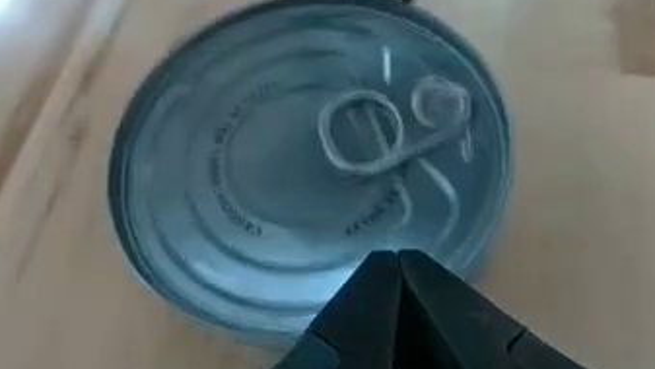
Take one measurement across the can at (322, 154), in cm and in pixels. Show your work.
Actual size ≈ 8.4 cm
Endpoints: (115, 230), (499, 91)
Size in the image = √((499 − 115)² + (230 − 91)²) = 408 px
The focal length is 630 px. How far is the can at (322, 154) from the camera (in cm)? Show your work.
Depth = focal length × actual size ÷ size in the image = 630 × 8.4 ÷ 408 = 13.0 cm
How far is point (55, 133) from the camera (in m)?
0.184
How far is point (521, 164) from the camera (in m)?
0.161
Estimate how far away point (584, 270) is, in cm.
14.5
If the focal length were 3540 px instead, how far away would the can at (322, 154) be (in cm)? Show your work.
Depth = focal length × actual size ÷ size in the image = 3540 × 8.4 ÷ 408 = 72.9 cm
